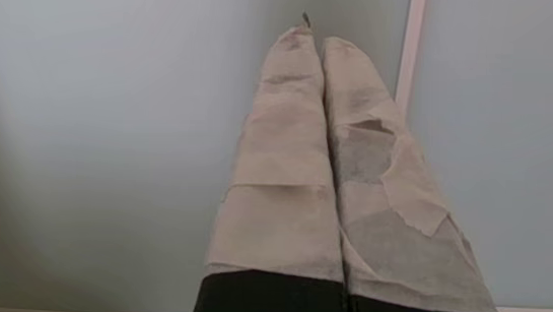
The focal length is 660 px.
1. How far back from the lens is the surface at <474, 5>?
(a) 51.8 cm
(b) 102.1 cm
a
2. What's the distance to the surface at <101, 107> from the camera position?
(a) 35.8 cm
(b) 58.7 cm
b
3. Estimate the camera's range to the surface at <70, 43>.
(a) 5.8 cm
(b) 54.5 cm
(c) 25.8 cm
(d) 12.2 cm
b
4. Which sits in front relative to the camera, the surface at <113, 255> or the surface at <373, 8>?
(a) the surface at <113, 255>
(b) the surface at <373, 8>
b
5. So how far is the surface at <101, 107> from the surface at <70, 43>?
(a) 11.9 cm
(b) 6.8 cm
(c) 20.6 cm
(d) 3.9 cm
b
6. The surface at <485, 14> vs the surface at <137, 304>, which is nearer the lens?
(a) the surface at <485, 14>
(b) the surface at <137, 304>
a
